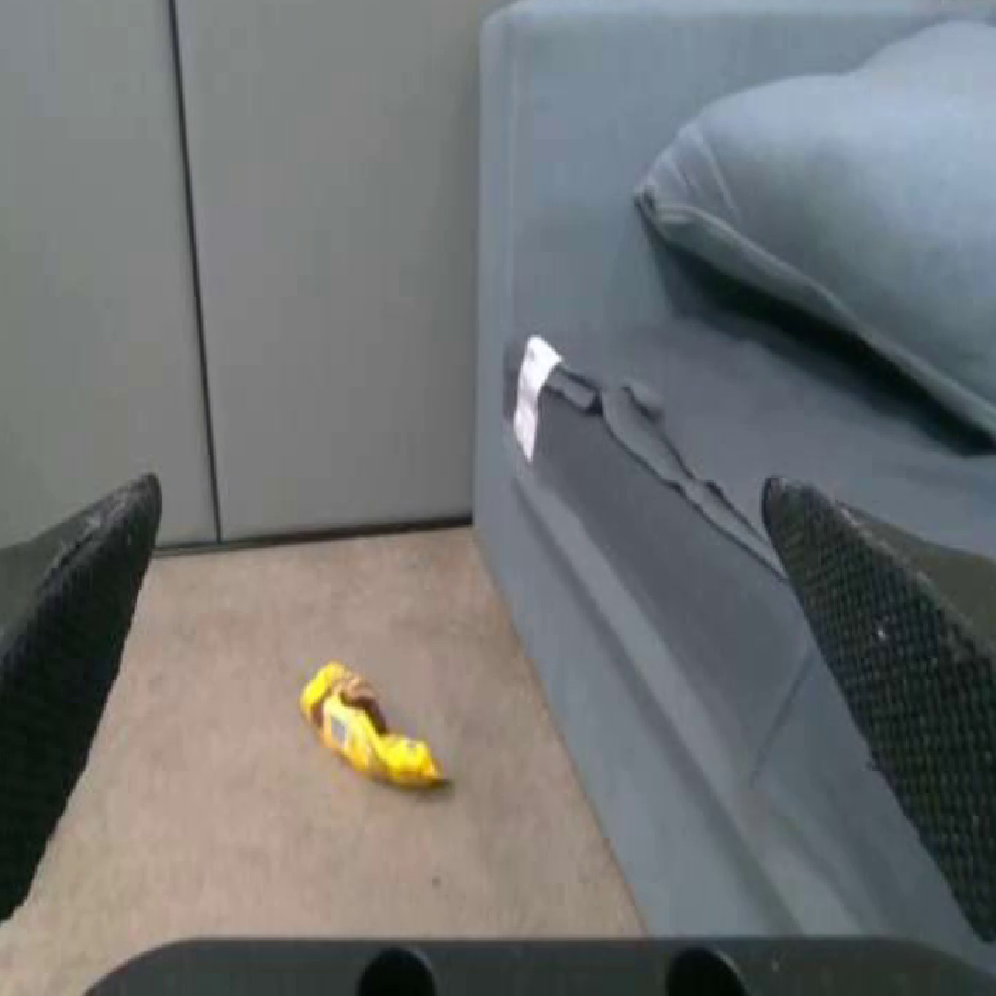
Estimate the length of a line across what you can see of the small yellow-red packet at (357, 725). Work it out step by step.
True size ~ 17.0 cm
Opposite edges: (312, 679), (416, 786)
Size in pixels = sqrt((416 - 312)**2 + (786 - 679)**2) = 149 px
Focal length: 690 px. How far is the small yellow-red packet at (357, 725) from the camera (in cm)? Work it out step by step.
Distance = focal length * true size / size in pixels = 690 * 17.0 / 149 = 78.7 cm
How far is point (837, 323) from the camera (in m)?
0.61
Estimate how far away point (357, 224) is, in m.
1.00
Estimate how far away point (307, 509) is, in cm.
116.3
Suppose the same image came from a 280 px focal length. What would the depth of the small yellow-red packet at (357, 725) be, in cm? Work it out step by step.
Distance = focal length * true size / size in pixels = 280 * 17.0 / 149 = 31.9 cm
